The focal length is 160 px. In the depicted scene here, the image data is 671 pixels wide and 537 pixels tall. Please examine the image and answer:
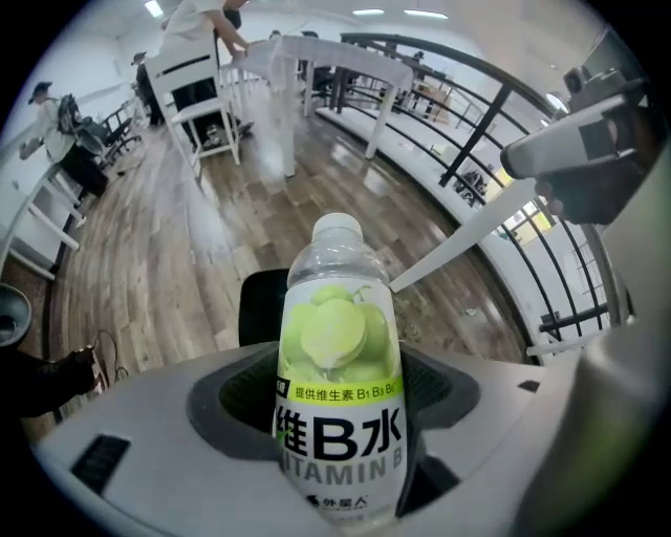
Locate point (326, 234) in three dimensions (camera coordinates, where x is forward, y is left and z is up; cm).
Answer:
(10.1, 0.9, 2.1)

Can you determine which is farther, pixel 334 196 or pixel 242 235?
pixel 334 196

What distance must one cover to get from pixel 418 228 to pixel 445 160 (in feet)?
2.00

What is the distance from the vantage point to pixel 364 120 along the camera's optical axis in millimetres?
1404

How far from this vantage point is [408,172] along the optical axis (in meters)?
1.08

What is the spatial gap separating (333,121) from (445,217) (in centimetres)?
151.3

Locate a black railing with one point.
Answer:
(483,128)

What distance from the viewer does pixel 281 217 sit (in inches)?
30.40

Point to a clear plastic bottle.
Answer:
[340,400]

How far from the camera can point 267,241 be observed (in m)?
0.70

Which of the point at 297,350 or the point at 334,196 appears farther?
the point at 334,196

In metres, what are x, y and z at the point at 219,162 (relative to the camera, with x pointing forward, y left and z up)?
(0.903, 0.917, 0.802)

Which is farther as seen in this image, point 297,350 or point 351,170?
point 351,170

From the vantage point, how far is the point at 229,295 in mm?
575

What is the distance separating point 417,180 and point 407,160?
239 mm

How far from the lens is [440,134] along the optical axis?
0.81 meters

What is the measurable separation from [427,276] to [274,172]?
1128 mm

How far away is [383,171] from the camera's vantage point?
3.674 feet

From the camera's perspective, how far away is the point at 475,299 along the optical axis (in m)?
0.78
